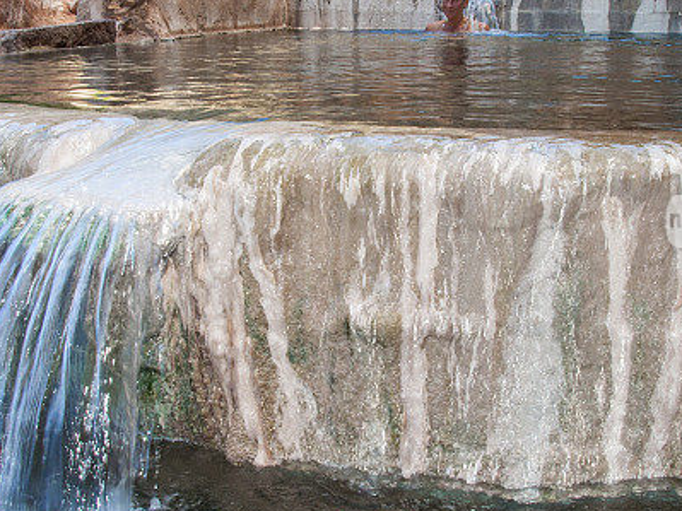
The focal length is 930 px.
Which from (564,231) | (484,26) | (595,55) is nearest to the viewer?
(564,231)

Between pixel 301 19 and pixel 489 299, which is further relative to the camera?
pixel 301 19

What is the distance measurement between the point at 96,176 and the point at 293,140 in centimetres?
58

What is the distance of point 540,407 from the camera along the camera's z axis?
2.11m

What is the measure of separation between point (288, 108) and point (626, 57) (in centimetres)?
339

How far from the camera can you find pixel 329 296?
85.7 inches

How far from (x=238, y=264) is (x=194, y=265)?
0.12m

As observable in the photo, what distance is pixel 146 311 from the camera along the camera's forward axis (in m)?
2.28

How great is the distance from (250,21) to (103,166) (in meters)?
6.91

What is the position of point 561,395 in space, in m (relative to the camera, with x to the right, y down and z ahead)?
(0.50, 0.32, 2.10)

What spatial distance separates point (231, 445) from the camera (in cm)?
234

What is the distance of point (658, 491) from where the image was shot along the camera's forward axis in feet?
6.97

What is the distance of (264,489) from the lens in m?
2.25

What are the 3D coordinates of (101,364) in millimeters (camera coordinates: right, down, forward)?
(-576, 263, 2257)

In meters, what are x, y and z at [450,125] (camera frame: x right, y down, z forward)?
(0.32, -0.39, 2.72)

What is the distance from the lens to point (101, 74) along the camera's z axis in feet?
15.7

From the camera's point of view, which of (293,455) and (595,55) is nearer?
(293,455)

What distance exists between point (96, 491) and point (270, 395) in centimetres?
46

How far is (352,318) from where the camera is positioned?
2.17 metres

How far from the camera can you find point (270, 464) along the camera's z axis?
2.32 meters

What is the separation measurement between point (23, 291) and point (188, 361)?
0.45m

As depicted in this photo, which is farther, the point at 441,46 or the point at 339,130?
the point at 441,46

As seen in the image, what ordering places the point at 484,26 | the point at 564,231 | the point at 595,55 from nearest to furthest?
the point at 564,231, the point at 595,55, the point at 484,26
